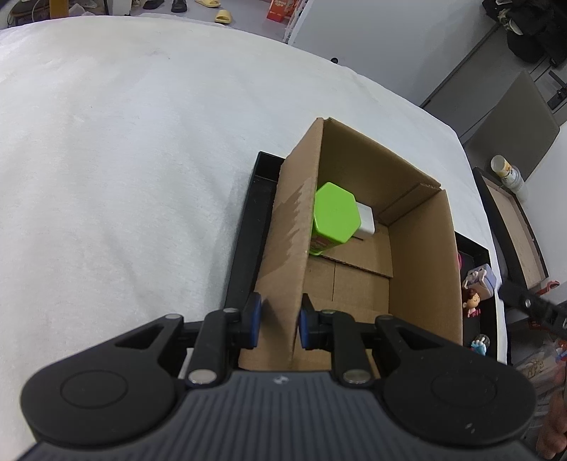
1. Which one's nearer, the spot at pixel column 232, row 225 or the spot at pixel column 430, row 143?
The spot at pixel column 232, row 225.
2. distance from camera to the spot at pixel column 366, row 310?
243 mm.
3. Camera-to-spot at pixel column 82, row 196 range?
196 mm.
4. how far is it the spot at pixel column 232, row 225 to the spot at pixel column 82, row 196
151 mm.
